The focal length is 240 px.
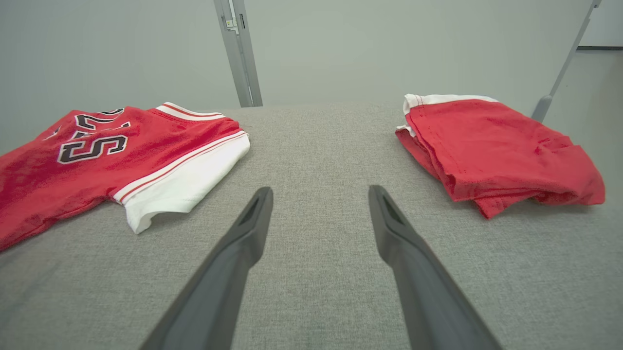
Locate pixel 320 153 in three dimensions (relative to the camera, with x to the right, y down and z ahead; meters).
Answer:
(0.012, -0.025, 0.299)

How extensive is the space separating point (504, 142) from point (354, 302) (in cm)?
22.6

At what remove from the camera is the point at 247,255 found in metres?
0.079

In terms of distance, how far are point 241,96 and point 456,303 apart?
81.4 cm

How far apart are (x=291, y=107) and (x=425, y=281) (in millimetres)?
417

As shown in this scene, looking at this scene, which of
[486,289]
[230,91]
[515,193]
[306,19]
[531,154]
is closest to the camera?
[486,289]

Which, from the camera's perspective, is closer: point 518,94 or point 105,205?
point 105,205

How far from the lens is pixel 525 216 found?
21.6cm

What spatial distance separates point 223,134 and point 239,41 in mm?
491

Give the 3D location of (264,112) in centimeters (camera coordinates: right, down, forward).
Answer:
(-8.6, -11.3, 43.5)

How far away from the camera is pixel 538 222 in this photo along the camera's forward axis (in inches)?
8.25

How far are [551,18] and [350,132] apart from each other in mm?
785

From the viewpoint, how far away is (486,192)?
0.204 m

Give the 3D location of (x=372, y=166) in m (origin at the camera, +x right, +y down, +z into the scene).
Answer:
(0.069, -0.008, 0.275)

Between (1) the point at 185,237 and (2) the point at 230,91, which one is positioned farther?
(2) the point at 230,91

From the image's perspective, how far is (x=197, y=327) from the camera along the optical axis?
54 millimetres

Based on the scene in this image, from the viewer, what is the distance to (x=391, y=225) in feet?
0.273

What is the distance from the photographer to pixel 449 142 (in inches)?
9.85

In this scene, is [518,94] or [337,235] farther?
[518,94]

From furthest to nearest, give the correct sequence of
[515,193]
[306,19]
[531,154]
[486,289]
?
[306,19], [531,154], [515,193], [486,289]

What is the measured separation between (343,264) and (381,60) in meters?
0.692

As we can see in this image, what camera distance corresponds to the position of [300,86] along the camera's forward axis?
762 mm

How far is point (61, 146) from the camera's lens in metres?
0.258
